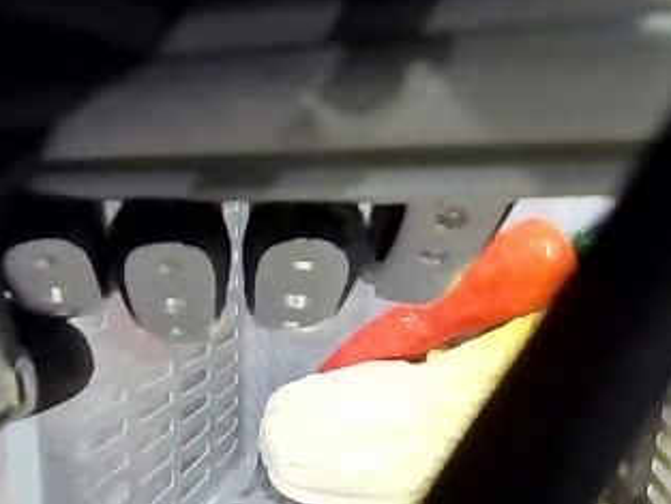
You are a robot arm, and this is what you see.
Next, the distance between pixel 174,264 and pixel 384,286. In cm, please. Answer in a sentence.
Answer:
The distance is about 3.4 centimetres.
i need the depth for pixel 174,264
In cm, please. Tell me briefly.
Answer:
Estimated at 8.7 centimetres.
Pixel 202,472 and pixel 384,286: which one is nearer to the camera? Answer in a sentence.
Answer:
Pixel 384,286 is closer to the camera.
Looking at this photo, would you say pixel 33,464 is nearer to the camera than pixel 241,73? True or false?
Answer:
False.
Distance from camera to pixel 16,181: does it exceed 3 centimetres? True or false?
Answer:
True.
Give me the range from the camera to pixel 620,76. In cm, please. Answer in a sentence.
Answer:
I'd estimate 6.7 centimetres.
